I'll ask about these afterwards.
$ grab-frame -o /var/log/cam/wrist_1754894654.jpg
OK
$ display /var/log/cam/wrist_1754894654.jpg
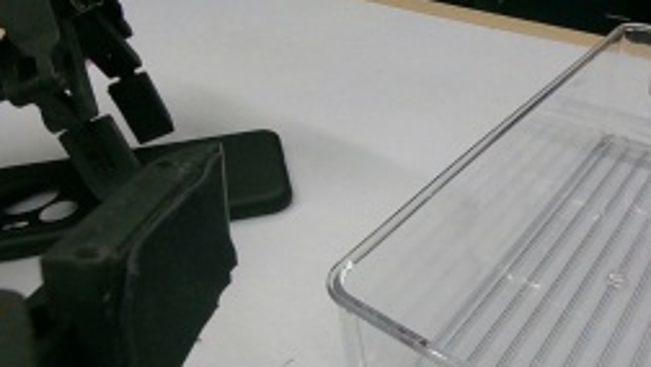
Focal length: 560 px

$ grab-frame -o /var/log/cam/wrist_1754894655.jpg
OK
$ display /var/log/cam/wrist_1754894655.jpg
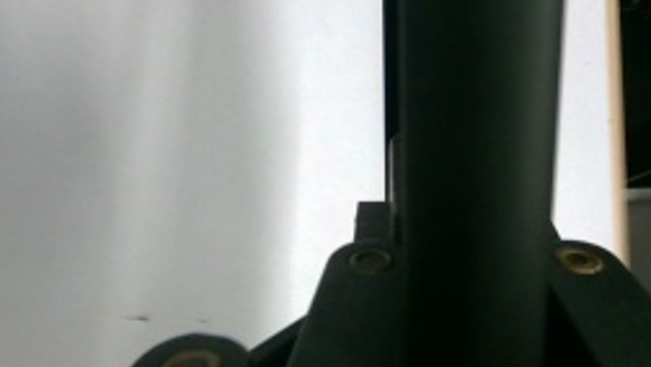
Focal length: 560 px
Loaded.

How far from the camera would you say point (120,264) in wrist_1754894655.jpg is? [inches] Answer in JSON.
{"result_in": 6.0}
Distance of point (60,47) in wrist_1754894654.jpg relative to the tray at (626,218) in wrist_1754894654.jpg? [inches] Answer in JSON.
{"result_in": 10.6}
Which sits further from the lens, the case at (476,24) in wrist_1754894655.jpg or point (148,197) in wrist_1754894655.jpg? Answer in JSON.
{"result": "point (148,197) in wrist_1754894655.jpg"}
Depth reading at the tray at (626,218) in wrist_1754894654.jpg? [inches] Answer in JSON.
{"result_in": 10.5}
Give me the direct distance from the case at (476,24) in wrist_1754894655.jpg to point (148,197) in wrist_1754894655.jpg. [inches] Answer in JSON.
{"result_in": 5.2}
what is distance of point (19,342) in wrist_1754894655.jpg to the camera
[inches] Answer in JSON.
{"result_in": 5.4}
